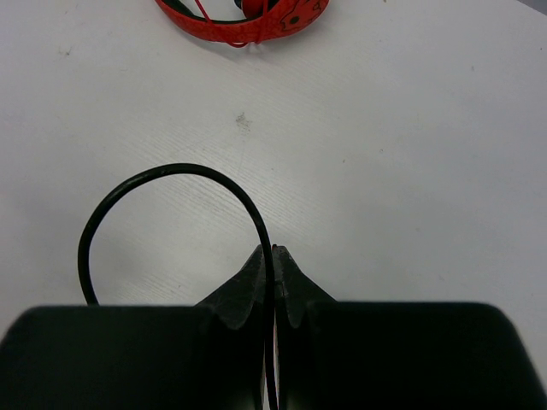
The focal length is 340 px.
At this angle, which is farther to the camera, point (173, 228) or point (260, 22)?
point (173, 228)

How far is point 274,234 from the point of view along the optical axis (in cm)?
32.6

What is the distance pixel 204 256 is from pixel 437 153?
251mm

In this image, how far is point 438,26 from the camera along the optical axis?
0.346m

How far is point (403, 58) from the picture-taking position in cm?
34.2

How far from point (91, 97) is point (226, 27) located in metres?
0.156

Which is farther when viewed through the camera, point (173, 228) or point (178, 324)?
point (173, 228)

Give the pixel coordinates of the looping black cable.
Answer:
(175, 166)

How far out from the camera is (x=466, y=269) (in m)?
0.324

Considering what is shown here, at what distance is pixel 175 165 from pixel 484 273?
318mm

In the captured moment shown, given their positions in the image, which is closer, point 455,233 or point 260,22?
point 260,22

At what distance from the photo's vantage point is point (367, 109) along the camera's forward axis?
0.337m

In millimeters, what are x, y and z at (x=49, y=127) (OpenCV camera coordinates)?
(-221, -76, 334)

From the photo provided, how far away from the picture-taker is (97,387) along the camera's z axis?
0.029m

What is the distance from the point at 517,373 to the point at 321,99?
0.332 metres

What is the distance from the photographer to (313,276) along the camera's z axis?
12.71 inches

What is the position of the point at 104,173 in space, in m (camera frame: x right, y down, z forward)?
(-0.163, -0.029, 0.330)

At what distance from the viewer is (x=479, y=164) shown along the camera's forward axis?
33.4 cm
